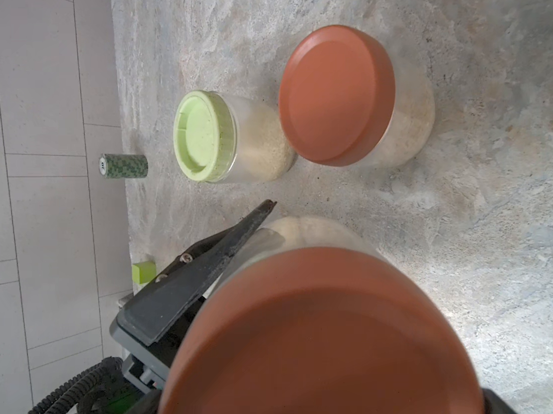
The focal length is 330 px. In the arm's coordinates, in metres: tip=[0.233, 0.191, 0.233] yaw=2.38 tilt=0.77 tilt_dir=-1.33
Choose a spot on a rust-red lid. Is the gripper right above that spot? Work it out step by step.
Rust-red lid: pixel (321, 392)
Going straight down, the gripper lands at: (493, 262)
Error right in the image ≈ 0.011 m, after correcting for the viewing angle (in raw pixels, the point is left of the landing spot)
Error up in the image ≈ 0.013 m, after correcting for the viewing angle (in raw pixels, the point is below the landing spot)
Image right, in the arm's axes = (cos(yaw), sin(yaw)) = (cos(2.38), sin(2.38)) = (-0.724, 0.690)
Image up, in the arm's axes = (-sin(yaw), cos(yaw)) = (-0.690, -0.724)
Move = error right · image right + error up · image up = 0.011 · (-0.724, 0.690) + 0.013 · (-0.690, -0.724) = (-0.017, -0.002) m
New position = tip + move = (0.233, 0.191) + (-0.017, -0.002) = (0.216, 0.189) m
Length of the move = √((-0.017)² + (-0.002)²) = 0.017 m
Lined up (within 0.02 m)? 0.017 < 0.02, so yes
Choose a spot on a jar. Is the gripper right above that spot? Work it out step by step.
Jar: pixel (357, 104)
Going straight down, the gripper lands at: (493, 262)
Error right in the image ≈ -0.057 m
Error up in the image ≈ 0.103 m
Image right, in the arm's axes = (cos(yaw), sin(yaw)) = (cos(2.38), sin(2.38)) = (-0.724, 0.690)
Image up, in the arm's axes = (-sin(yaw), cos(yaw)) = (-0.690, -0.724)
Move = error right · image right + error up · image up = -0.057 · (-0.724, 0.690) + 0.103 · (-0.690, -0.724) = (-0.030, -0.114) m
New position = tip + move = (0.233, 0.191) + (-0.030, -0.114) = (0.203, 0.077) m
Length of the move = √((-0.030)² + (-0.114)²) = 0.118 m
Lined up (within 0.02 m)? 0.118 ≥ 0.02, so no
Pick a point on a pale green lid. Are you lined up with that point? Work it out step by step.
Pale green lid: pixel (205, 144)
Going straight down, the gripper lands at: (493, 262)
Error right in the image ≈ -0.237 m
Error up in the image ≈ 0.093 m
Image right, in the arm's axes = (cos(yaw), sin(yaw)) = (cos(2.38), sin(2.38)) = (-0.724, 0.690)
Image up, in the arm's axes = (-sin(yaw), cos(yaw)) = (-0.690, -0.724)
Move = error right · image right + error up · image up = -0.237 · (-0.724, 0.690) + 0.093 · (-0.690, -0.724) = (0.107, -0.231) m
New position = tip + move = (0.233, 0.191) + (0.107, -0.231) = (0.340, -0.040) m
Length of the move = √(0.107² + (-0.231)²) = 0.255 m
Lined up (within 0.02 m)? 0.255 ≥ 0.02, so no
